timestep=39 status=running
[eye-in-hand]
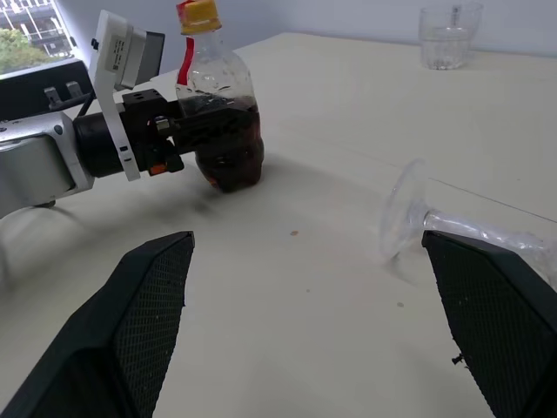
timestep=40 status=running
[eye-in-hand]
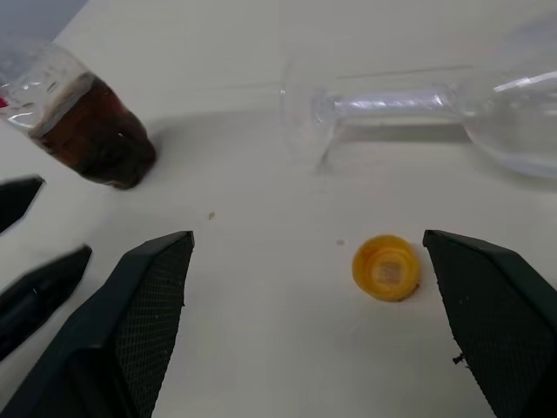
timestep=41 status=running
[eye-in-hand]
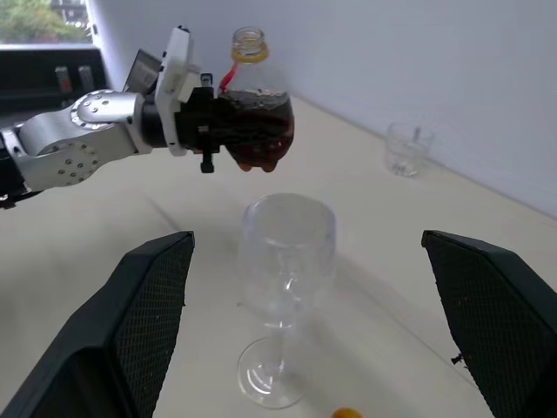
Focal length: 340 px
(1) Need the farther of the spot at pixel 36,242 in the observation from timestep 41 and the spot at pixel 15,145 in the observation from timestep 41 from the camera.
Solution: the spot at pixel 36,242 in the observation from timestep 41
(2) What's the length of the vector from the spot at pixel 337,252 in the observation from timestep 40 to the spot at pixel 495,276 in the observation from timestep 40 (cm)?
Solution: 12.6 centimeters
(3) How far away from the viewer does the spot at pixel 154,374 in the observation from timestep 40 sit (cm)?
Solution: 7.2 centimeters
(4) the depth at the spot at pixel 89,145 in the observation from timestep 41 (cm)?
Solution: 31.4 centimeters
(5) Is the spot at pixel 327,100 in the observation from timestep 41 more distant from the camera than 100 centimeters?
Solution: no
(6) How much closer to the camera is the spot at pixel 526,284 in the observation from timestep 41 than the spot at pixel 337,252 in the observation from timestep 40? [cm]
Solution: 12.9 centimeters
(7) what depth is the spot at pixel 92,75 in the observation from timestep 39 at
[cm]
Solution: 23.3 centimeters
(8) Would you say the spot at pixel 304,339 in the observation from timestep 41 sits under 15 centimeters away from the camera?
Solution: no
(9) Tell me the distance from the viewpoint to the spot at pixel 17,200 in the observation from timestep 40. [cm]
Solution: 22.6 centimeters
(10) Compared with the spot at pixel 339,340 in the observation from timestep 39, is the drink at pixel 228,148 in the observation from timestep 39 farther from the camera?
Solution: yes
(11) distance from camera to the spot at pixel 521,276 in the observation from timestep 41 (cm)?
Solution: 6.9 centimeters
